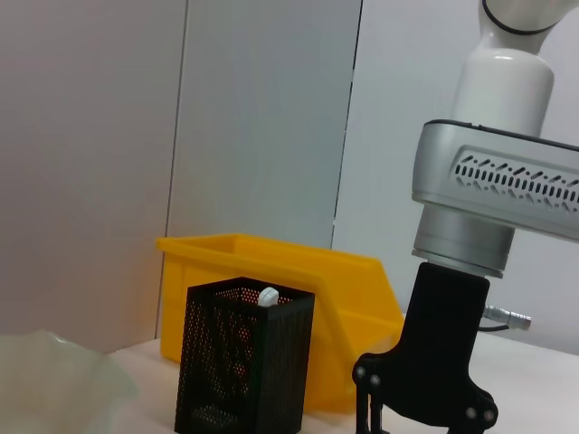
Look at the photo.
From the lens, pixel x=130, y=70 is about 53 centimeters away.
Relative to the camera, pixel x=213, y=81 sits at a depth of 63 centimeters.
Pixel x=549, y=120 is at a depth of 79 centimeters.
